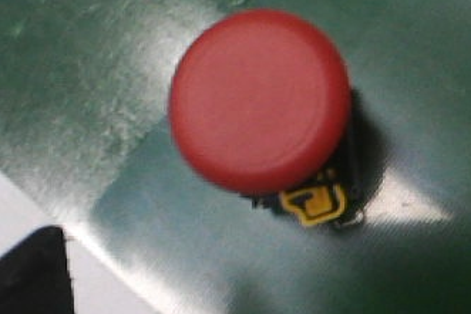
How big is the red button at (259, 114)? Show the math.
Real size ≈ 4.0 cm
Edges: (259, 10), (259, 193)
Apparent size = 193 - 10 = 183 px
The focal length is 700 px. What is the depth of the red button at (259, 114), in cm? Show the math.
Distance = focal length × real size / apparent size = 700 × 4.0 / 183 = 15.3 cm
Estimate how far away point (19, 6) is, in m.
0.24
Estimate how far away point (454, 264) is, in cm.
19.9
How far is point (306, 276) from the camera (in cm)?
20.5
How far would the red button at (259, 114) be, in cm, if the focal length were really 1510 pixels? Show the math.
Distance = focal length × real size / apparent size = 1510 × 4.0 / 183 = 33.0 cm
